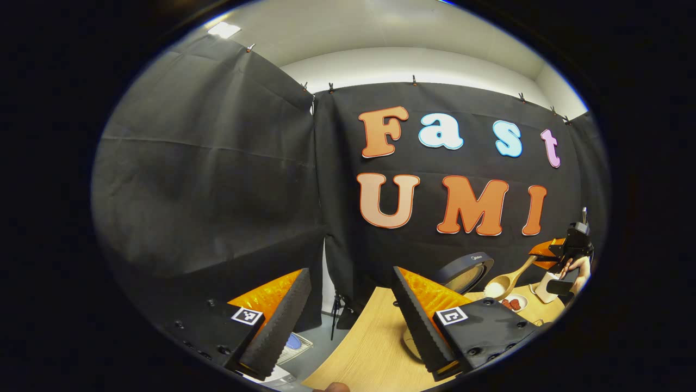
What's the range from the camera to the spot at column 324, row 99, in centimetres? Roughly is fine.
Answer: 90 cm
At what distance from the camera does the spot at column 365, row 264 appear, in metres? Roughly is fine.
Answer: 0.89 m
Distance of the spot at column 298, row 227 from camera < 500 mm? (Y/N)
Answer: N
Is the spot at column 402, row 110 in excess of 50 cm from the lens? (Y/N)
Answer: Y
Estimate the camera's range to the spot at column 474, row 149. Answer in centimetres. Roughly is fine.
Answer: 63 cm
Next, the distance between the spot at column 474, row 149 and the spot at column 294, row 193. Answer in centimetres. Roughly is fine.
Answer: 86 cm
